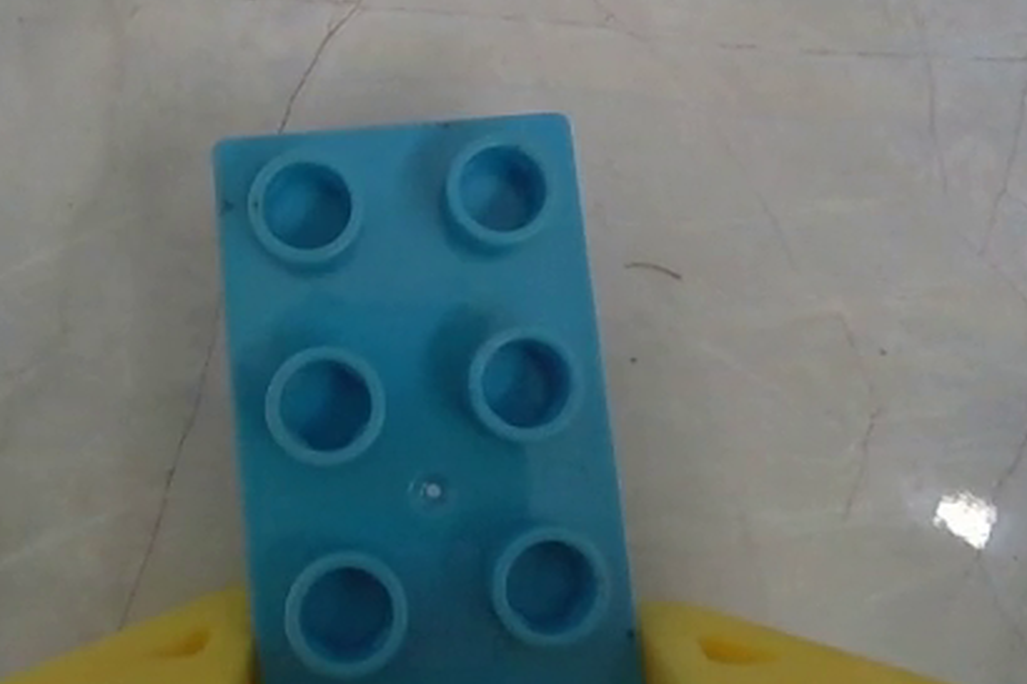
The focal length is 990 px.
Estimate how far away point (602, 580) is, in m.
0.080
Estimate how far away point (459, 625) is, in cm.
8.0
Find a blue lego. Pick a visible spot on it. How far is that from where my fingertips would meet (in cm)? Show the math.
Where the fingertips would meet: pixel (460, 651), depth ≈ 9.3 cm
Blue lego: pixel (442, 590), depth ≈ 8.0 cm
Forward = object depth − fingertip depth = 8.0 − 9.3 = -1.3 cm
Right of the fingertips ≈ -0.2 cm
Down from the fingertips ≈ -1.0 cm
Total distance = √(forward² + right² + down²) = √((-1.3)² + (-0.2)² + (-1.0)²) = 1.7 cm
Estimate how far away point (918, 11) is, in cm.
11.7
